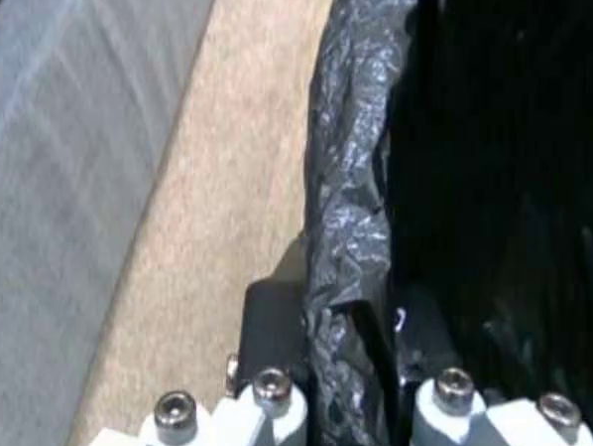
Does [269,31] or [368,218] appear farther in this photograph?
[269,31]

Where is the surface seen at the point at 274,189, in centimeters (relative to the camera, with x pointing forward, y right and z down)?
(45.7, -2.1, -2.3)

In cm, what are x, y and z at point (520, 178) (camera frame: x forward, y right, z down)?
(19.5, 8.9, -1.3)

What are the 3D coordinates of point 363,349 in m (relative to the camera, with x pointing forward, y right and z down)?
(0.092, 0.013, 0.018)

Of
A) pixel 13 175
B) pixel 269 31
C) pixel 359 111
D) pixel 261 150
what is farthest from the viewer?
pixel 269 31

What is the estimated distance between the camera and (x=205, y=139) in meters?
0.491

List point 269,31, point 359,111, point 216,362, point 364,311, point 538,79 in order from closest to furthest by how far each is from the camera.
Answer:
point 364,311 < point 359,111 < point 538,79 < point 216,362 < point 269,31

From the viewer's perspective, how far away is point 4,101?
0.298 m

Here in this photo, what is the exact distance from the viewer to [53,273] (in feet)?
1.101

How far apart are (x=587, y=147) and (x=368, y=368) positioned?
148 mm

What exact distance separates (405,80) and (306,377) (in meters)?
0.058

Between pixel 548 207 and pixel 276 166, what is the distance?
295 millimetres

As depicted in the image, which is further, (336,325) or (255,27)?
(255,27)

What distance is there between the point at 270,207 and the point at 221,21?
0.202 m

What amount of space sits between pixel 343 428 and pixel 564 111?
0.479 ft

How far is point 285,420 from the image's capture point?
8.6 cm

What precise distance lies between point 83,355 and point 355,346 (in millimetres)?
338

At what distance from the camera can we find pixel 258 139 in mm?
485

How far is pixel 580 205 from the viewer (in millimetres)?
202

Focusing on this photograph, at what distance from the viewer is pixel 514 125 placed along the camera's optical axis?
18.3 cm

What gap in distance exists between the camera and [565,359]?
217 millimetres

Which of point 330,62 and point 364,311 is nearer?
point 364,311

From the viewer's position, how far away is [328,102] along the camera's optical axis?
12.1 cm
